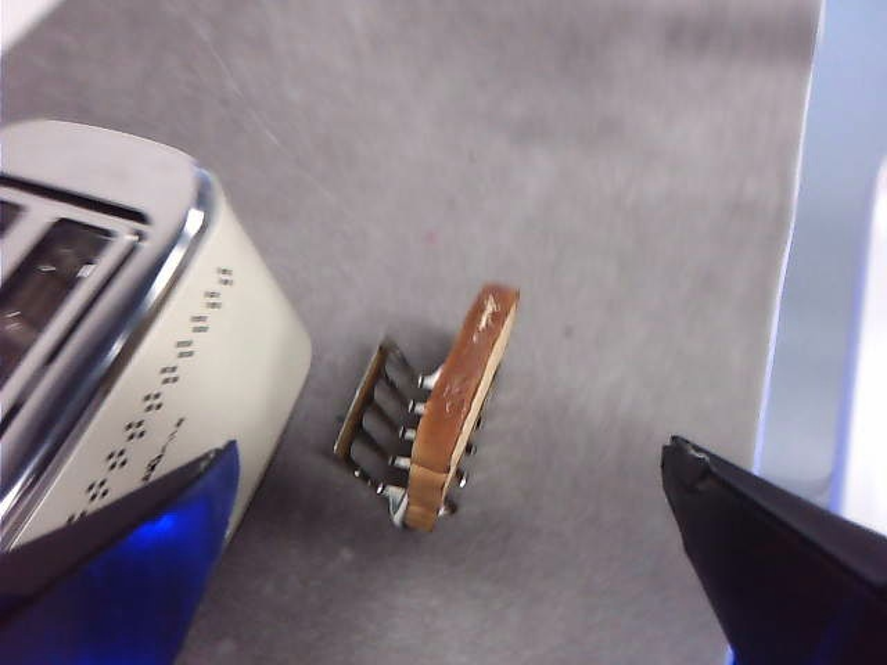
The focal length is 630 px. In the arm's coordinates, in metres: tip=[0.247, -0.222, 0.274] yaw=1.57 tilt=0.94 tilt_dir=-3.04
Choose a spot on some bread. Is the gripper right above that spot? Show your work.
Bread: pixel (464, 402)
Going straight down, the gripper lands at: (517, 633)
Offset right in the image ≈ -0.011 m
Offset up in the image ≈ 0.072 m
Image right, in the arm's axes = (cos(yaw), sin(yaw)) = (cos(1.57), sin(1.57)) = (0.001, 1.000)
Image up, in the arm's axes = (-sin(yaw), cos(yaw)) = (-1.000, 0.001)
Move = offset right * image right + offset up * image up = -0.011 * (0.001, 1.000) + 0.072 * (-1.000, 0.001) = (-0.072, -0.011) m
Target = tip + move = (0.247, -0.222) + (-0.072, -0.011) = (0.175, -0.233) m
Distance to move = sqrt((-0.072)^2 + (-0.011)^2) = 0.073 m
Lined up (within 0.02 m)? 0.073 >= 0.02, so no
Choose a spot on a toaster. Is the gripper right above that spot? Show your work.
Toaster: pixel (182, 348)
Going straight down, the gripper lands at: (517, 633)
Offset right in the image ≈ -0.137 m
Offset up in the image ≈ 0.100 m
Image right, in the arm's axes = (cos(yaw), sin(yaw)) = (cos(1.57), sin(1.57)) = (0.001, 1.000)
Image up, in the arm's axes = (-sin(yaw), cos(yaw)) = (-1.000, 0.001)
Move = offset right * image right + offset up * image up = -0.137 * (0.001, 1.000) + 0.100 * (-1.000, 0.001) = (-0.100, -0.137) m
Target = tip + move = (0.247, -0.222) + (-0.100, -0.137) = (0.147, -0.359) m
Distance to move = sqrt((-0.100)^2 + (-0.137)^2) = 0.170 m
Lined up (within 0.02 m)? 0.170 >= 0.02, so no
